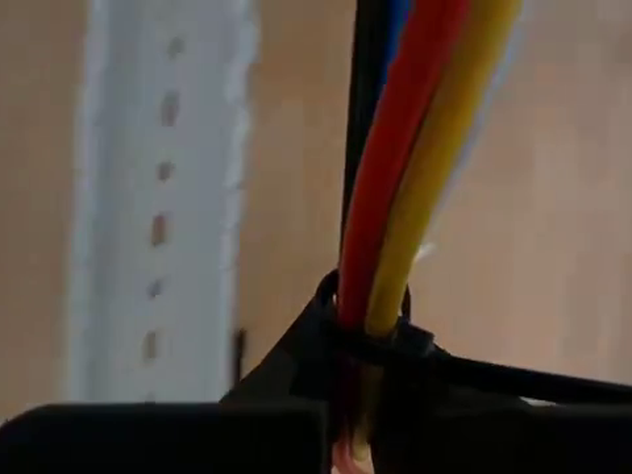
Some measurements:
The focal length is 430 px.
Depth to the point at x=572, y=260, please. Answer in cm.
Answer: 26.7 cm.
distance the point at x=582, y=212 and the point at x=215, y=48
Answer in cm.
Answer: 23.6 cm.
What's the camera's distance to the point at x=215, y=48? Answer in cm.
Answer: 18.7 cm.
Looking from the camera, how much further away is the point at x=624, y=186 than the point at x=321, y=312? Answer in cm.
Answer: 18.7 cm.
